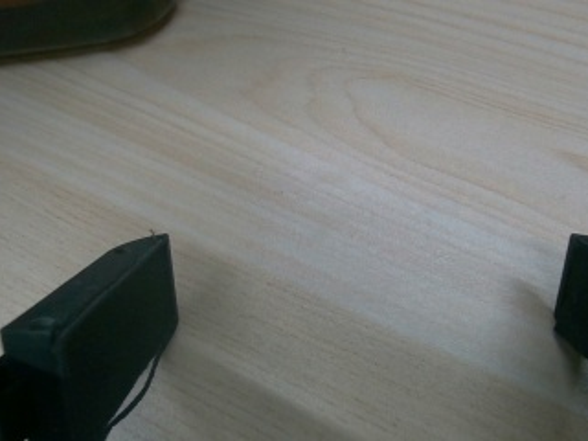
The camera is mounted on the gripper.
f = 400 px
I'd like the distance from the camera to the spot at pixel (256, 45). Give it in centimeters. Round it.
14
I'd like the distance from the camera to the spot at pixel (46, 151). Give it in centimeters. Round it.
13
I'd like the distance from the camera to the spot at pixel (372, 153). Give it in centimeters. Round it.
12
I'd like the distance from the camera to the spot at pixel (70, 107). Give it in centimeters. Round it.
14
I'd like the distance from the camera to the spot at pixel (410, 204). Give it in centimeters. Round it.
11
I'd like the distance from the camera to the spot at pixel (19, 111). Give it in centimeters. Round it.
14
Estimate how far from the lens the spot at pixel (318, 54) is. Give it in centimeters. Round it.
14
